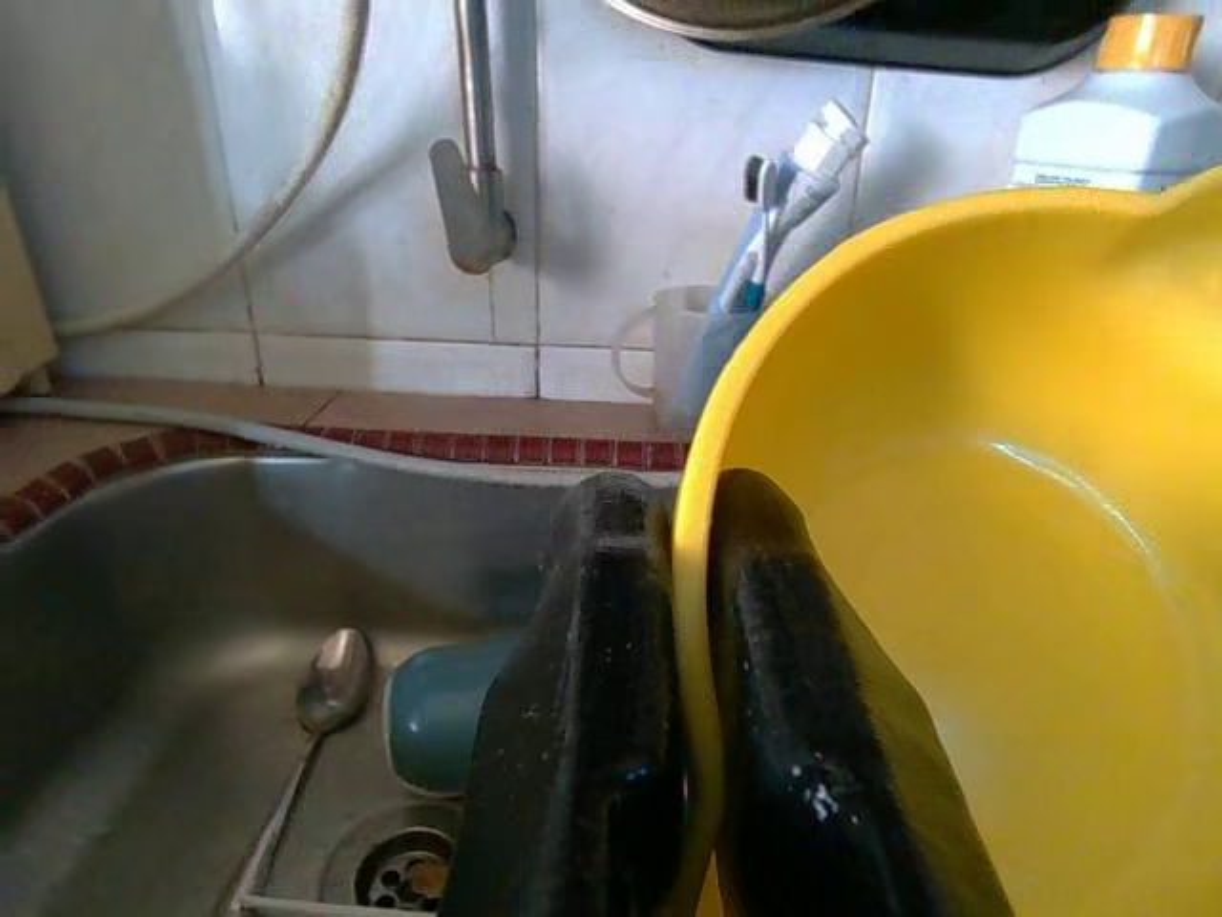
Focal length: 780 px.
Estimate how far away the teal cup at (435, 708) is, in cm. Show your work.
Actual size ≈ 7.3 cm
Endpoints: (407, 785), (459, 645)
Size in pixels = √((459 - 407)² + (785 - 645)²) = 149 px
Depth = focal length · actual size / size in pixels = 780 · 7.3 / 149 = 38.2 cm
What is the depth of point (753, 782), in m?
0.060
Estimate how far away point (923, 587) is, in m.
0.136
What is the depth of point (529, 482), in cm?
43.2
